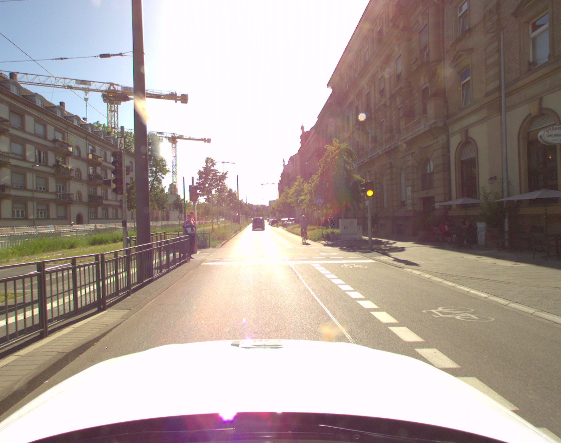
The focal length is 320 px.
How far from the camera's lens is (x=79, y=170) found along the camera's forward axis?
4284 cm

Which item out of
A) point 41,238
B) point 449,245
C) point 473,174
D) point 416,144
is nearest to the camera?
point 449,245

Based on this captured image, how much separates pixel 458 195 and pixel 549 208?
17.7 feet

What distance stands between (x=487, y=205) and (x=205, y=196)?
1825cm

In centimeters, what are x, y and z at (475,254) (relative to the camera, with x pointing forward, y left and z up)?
(1203, -686, -116)

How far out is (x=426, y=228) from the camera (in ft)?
57.7

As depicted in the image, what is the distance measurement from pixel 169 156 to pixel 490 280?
73890 mm

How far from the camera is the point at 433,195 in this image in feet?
67.4

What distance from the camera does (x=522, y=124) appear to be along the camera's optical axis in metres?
13.2

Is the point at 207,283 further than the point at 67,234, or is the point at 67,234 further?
the point at 67,234

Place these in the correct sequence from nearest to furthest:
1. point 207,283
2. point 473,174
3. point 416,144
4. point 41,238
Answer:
point 207,283
point 473,174
point 41,238
point 416,144

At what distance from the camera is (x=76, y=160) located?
4222 centimetres

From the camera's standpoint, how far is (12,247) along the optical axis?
51.8 ft

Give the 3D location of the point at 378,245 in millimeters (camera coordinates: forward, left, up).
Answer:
(17175, -5004, -1216)

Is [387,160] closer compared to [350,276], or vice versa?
[350,276]

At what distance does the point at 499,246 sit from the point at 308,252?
7519 millimetres

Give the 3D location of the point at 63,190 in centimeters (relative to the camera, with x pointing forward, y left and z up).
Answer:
(3929, 2854, 397)

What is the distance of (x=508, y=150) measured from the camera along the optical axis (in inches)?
551

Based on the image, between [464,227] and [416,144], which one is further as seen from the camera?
[416,144]

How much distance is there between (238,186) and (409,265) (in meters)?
50.8

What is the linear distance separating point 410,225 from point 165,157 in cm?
6352

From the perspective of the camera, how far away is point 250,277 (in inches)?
329

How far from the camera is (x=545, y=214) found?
40.7ft
